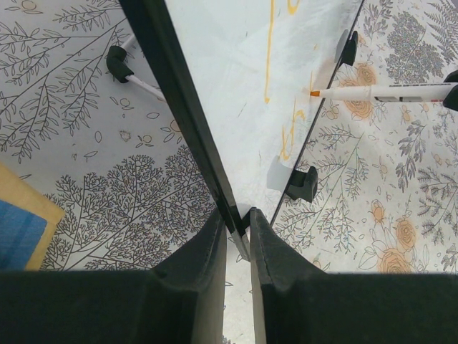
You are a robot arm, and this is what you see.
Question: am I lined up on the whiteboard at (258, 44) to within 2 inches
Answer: No.

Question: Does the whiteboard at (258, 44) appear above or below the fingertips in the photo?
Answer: Above.

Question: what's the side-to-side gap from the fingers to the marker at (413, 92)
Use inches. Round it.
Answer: Right by 4 inches.

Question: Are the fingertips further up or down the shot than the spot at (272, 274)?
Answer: Up.

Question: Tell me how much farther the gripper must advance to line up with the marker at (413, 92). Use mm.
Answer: 63 millimeters.

